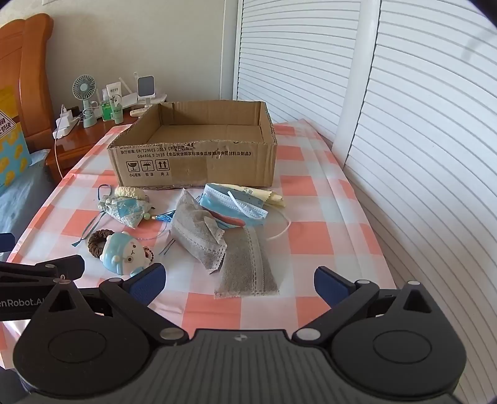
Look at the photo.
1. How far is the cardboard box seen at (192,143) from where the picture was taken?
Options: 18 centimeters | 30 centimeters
30 centimeters
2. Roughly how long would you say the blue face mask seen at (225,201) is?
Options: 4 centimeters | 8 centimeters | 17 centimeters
8 centimeters
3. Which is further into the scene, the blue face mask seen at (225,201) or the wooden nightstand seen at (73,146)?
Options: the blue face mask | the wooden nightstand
the wooden nightstand
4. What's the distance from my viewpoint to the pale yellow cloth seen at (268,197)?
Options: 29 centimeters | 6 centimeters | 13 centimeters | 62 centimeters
29 centimeters
